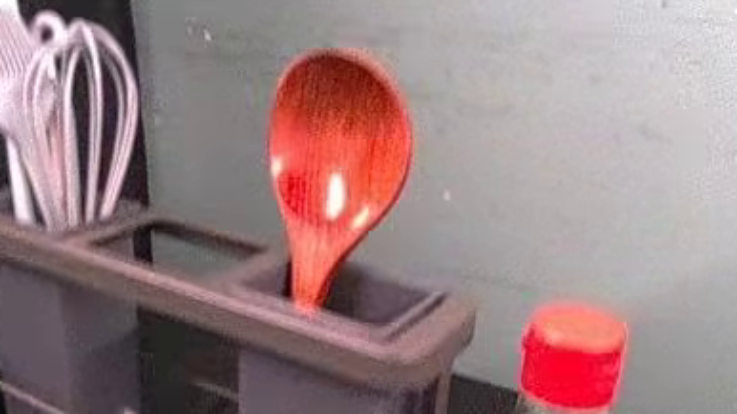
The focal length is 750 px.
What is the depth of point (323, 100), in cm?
27.8
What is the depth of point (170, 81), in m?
0.952
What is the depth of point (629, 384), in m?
0.791
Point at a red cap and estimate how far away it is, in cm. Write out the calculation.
Position in the image: (571, 340)
Edge pixels: (523, 347), (621, 364)
Span in pixels = √((621 − 523)² + (364 − 347)²) = 99 px
Actual span ≈ 2.8 cm
Distance = focal length × actual span / span in pixels = 750 × 2.8 / 99 = 21.2 cm
